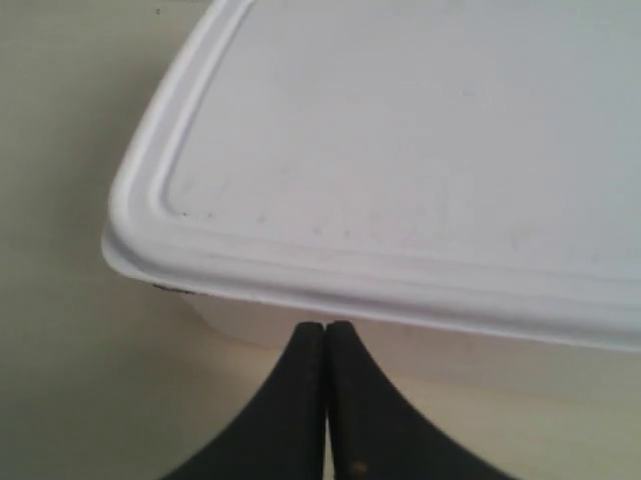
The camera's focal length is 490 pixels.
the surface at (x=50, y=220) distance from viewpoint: 0.212 m
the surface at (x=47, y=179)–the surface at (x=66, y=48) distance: 0.103 m
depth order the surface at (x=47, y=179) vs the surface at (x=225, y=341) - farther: the surface at (x=47, y=179)
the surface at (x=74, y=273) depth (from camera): 0.194 m
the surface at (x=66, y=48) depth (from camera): 0.287 m
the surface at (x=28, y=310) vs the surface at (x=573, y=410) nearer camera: the surface at (x=573, y=410)
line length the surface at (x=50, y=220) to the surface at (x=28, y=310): 0.042 m
